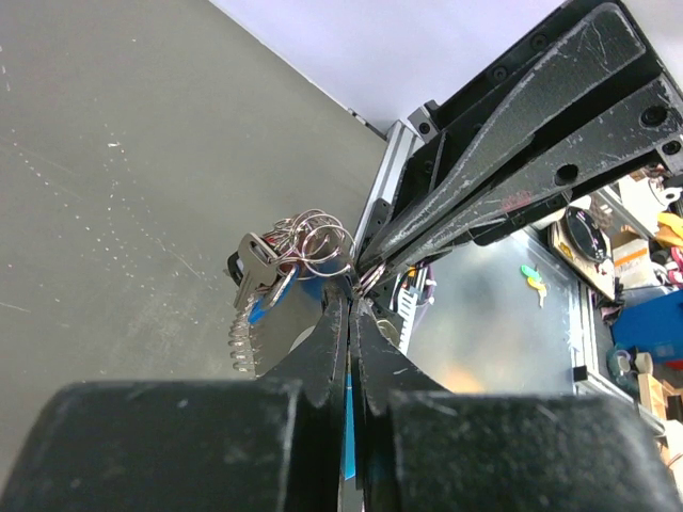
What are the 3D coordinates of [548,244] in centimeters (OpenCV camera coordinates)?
(45.1, -2.7, 93.1)

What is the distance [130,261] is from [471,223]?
38.0cm

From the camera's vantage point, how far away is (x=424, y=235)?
0.15 metres

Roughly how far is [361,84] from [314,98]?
0.336 ft

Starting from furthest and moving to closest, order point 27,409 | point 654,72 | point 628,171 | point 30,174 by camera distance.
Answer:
point 30,174 > point 27,409 > point 628,171 > point 654,72

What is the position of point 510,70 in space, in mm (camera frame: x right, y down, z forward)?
(68, -77, 172)

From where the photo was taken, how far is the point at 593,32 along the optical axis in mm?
141

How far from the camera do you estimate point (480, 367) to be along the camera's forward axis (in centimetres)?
65.0

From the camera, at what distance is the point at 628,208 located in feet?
4.08

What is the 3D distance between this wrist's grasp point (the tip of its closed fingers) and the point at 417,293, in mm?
499

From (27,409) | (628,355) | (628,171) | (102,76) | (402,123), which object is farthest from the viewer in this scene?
(628,355)

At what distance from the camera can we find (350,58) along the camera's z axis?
0.70 m

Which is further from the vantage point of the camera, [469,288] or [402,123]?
[402,123]

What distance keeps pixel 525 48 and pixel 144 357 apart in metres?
0.40

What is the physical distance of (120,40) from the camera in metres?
0.53

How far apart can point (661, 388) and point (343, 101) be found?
2.53 metres

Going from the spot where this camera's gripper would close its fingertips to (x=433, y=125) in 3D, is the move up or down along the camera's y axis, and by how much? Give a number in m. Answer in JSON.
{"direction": "up", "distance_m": 0.084}

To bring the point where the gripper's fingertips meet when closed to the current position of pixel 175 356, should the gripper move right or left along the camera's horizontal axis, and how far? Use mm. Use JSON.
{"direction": "left", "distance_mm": 171}

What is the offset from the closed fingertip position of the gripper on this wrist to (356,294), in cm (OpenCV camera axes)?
(0.3, -0.5, 0.4)

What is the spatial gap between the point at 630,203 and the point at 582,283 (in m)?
0.51

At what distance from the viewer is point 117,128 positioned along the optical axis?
0.47 meters

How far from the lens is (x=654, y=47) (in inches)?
5.66

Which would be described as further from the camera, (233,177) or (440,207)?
(233,177)

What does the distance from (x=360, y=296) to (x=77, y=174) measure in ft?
1.34

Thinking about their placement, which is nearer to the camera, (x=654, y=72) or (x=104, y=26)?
(x=654, y=72)

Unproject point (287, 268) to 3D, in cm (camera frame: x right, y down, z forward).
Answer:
(-2.3, 0.5, 16.4)

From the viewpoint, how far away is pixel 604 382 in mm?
795
